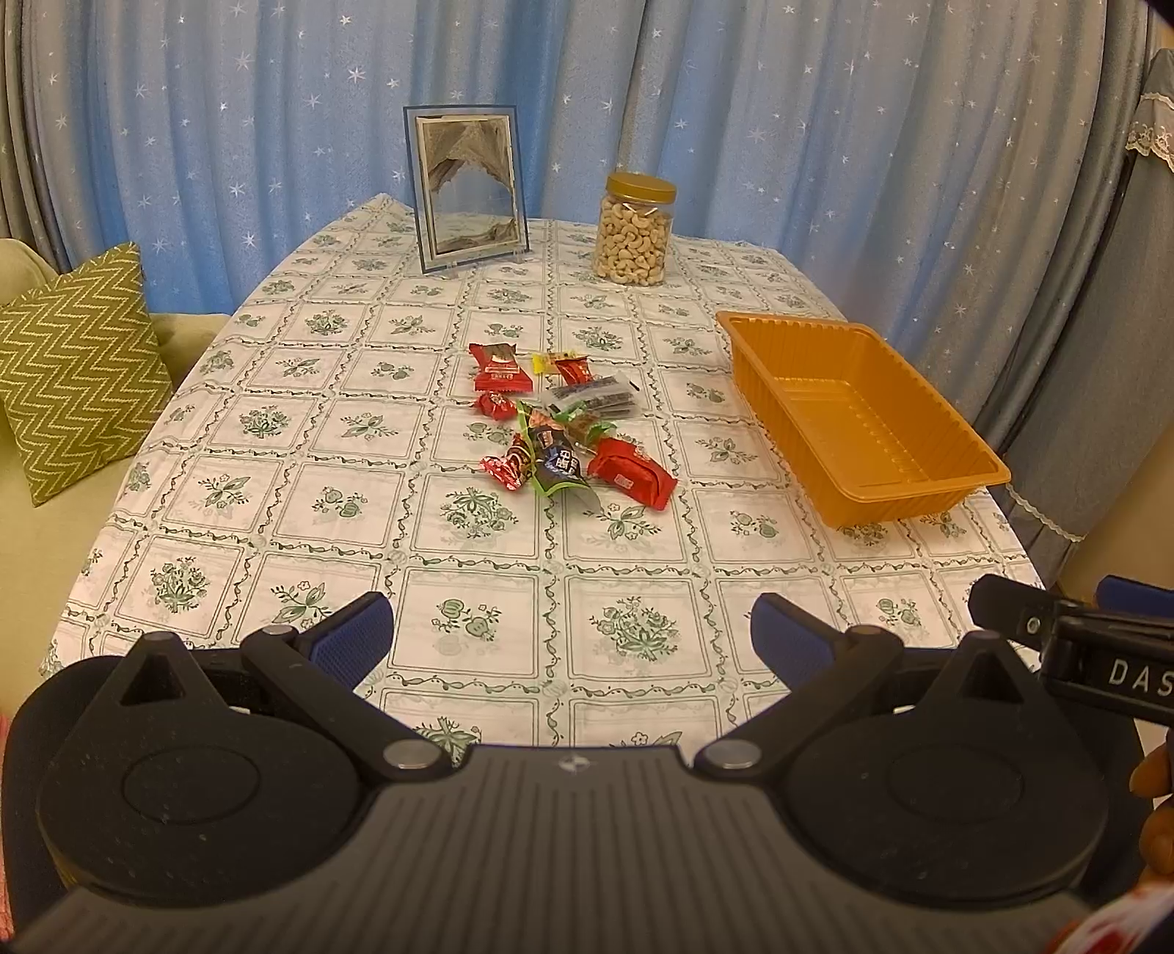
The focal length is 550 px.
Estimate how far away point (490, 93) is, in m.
0.796
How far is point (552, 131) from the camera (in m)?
0.810
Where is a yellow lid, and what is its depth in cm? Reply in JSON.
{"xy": [637, 187], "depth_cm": 63.1}
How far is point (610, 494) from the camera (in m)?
0.406
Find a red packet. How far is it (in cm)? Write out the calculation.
Location: (617, 461)
Opposite edges: (597, 451), (671, 493)
Size in the image = sqrt((671 - 597)^2 + (493 - 451)^2) = 85 px
Physical size ≈ 6.4 cm
Depth = focal length * physical size / size in the image = 550 * 6.4 / 85 = 41.4 cm
